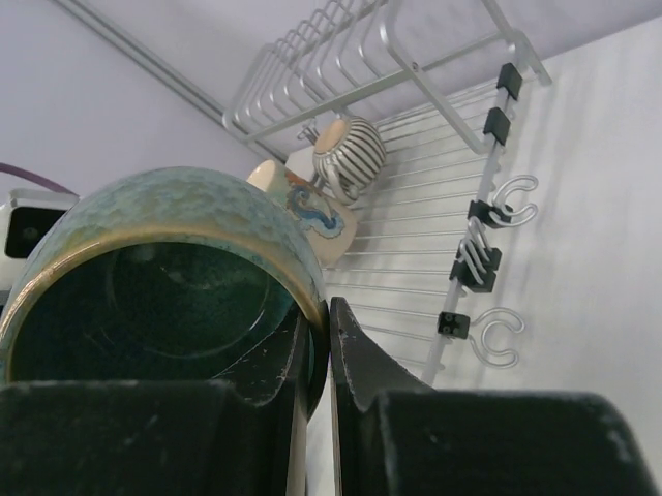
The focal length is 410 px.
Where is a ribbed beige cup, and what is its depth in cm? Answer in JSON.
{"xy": [349, 151], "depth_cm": 53.8}
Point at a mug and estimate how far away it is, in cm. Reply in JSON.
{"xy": [154, 279], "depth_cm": 16.4}
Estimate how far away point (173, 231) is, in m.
0.101
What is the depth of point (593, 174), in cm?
39.1
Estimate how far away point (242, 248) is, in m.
0.108
